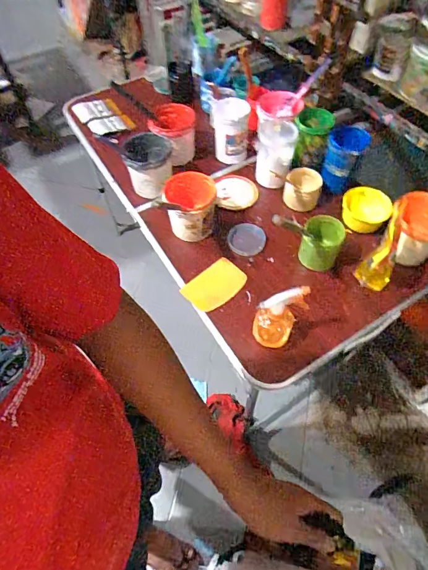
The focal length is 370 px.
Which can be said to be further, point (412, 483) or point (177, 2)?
point (177, 2)

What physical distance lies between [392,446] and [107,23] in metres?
2.659

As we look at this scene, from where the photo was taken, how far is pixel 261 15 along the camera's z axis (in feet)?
4.195

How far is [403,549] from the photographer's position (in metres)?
0.777

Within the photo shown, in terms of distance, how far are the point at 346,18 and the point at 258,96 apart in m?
0.319

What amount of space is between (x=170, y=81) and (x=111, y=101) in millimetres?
222

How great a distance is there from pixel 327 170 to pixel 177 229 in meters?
0.426

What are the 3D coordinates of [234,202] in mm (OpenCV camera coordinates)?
(55, -220, 986)

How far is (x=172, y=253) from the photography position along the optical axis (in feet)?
3.376

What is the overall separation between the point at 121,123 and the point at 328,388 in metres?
1.177

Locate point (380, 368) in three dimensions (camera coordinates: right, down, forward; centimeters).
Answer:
(61.6, 30.7, 136.7)

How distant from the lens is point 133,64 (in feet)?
7.345

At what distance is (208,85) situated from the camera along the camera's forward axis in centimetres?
108.8

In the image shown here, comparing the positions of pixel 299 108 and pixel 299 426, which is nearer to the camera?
pixel 299 108

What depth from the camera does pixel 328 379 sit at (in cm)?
140.3

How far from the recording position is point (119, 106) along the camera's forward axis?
115.9 cm

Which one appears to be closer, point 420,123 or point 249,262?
point 249,262

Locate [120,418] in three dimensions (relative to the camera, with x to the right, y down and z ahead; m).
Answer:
(-0.112, 0.161, 0.444)

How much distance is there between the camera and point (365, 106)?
47.60 inches

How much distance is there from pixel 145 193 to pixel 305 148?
436 mm

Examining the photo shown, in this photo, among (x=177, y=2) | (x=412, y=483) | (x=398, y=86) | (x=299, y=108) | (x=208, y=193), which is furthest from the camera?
(x=177, y=2)

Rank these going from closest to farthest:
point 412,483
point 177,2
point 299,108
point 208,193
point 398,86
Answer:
point 208,193 → point 299,108 → point 398,86 → point 412,483 → point 177,2

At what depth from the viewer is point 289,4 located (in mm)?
1078
